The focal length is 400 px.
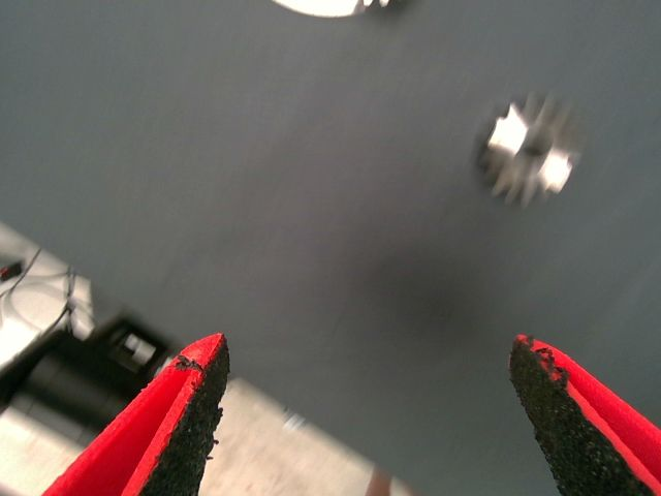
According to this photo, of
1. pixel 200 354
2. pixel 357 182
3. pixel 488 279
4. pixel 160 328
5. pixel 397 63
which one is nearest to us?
pixel 200 354

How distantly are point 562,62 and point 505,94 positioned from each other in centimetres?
3.3

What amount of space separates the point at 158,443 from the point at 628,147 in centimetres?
27.1

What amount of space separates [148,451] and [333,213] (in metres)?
0.202

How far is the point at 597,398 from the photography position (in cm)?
7.3

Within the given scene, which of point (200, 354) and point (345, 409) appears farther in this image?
point (345, 409)

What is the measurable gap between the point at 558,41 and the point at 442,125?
0.241ft

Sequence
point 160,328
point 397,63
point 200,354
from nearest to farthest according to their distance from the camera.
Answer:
point 200,354 < point 397,63 < point 160,328

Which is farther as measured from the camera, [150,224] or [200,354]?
[150,224]

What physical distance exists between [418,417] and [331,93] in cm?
24.4

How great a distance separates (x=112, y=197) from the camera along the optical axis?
26.3cm

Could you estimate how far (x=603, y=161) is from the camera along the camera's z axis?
0.231 meters

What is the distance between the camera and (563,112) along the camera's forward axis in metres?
0.224

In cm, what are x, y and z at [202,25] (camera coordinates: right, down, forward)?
(-7.6, -12.3, 22.3)

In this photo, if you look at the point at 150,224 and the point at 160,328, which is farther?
the point at 160,328

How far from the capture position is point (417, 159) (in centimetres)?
24.0

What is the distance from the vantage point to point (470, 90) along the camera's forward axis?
224 mm

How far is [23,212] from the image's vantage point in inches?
10.57

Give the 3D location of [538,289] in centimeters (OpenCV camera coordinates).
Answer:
(13.7, 3.2, 26.8)

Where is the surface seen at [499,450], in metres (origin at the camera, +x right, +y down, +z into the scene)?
(0.130, 0.166, 0.314)

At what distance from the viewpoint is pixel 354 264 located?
0.268 metres

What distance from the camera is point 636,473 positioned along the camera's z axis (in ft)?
0.185

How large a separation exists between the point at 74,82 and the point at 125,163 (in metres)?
0.054
